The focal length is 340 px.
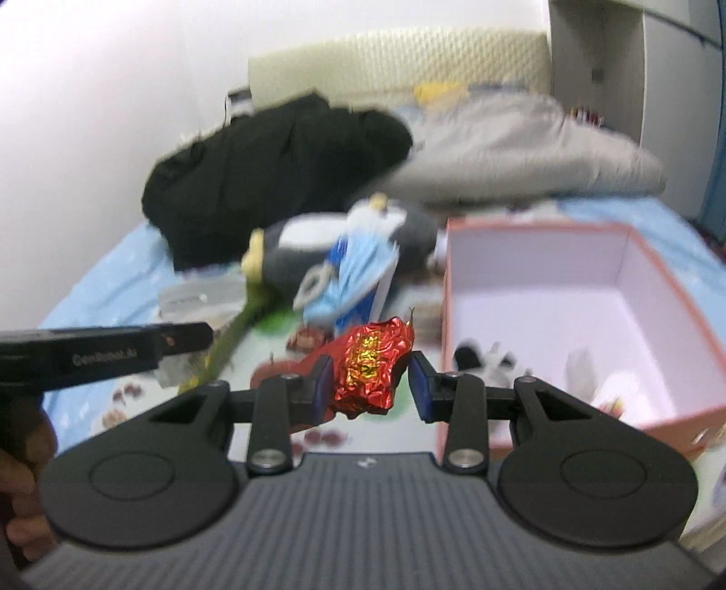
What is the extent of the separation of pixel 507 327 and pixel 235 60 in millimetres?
2247

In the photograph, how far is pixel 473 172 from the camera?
0.679 meters

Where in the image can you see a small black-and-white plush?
(481, 359)

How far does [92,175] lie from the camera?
1.106 meters

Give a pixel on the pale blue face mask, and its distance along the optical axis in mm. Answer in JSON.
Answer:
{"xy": [359, 268], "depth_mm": 441}

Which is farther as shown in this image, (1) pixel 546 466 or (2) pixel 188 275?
(2) pixel 188 275

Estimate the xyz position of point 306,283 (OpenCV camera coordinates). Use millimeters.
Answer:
(-90, 4, 485)

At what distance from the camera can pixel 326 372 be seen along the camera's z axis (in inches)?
4.55

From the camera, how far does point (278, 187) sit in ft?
2.177

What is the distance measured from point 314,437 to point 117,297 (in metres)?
0.626

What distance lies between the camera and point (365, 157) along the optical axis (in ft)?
2.083

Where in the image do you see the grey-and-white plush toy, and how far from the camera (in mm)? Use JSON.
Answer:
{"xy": [309, 248], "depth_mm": 507}

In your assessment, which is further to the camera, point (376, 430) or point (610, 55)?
point (610, 55)

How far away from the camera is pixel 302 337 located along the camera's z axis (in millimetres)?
457

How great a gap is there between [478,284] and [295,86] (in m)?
1.813

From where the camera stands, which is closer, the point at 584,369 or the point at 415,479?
the point at 415,479

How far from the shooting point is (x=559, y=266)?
1.547 feet

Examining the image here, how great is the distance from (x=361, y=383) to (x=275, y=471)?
7.7cm

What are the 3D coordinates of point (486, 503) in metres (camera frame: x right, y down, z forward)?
(0.019, 0.036, 0.044)

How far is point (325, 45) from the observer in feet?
5.275
